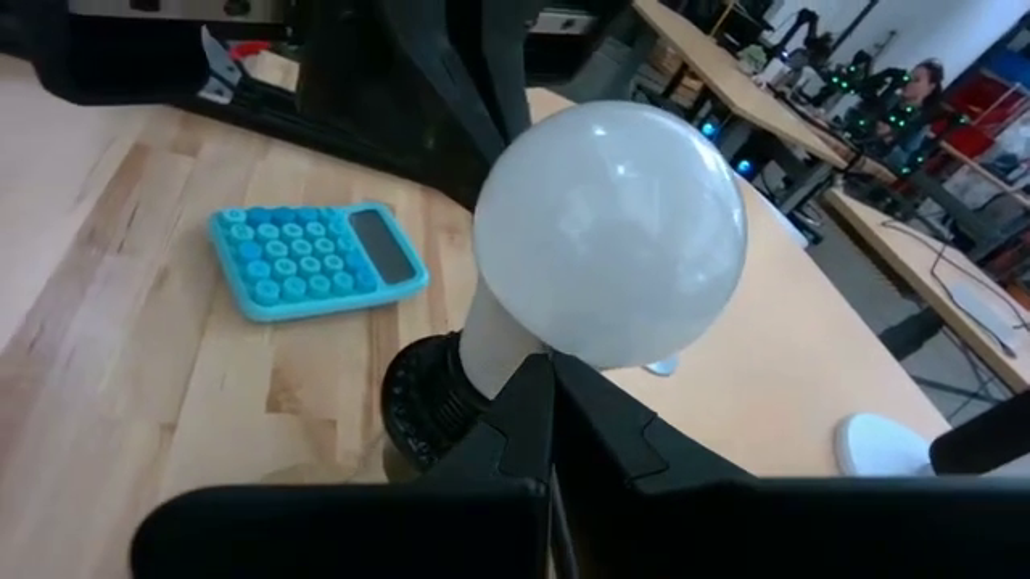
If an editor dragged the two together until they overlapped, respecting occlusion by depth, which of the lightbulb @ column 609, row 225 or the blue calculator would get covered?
The blue calculator.

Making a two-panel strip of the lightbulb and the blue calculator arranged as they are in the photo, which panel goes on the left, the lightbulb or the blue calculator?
The blue calculator.

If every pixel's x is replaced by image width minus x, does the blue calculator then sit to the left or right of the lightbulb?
Right.

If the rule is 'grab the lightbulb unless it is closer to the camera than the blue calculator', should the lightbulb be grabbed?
No.

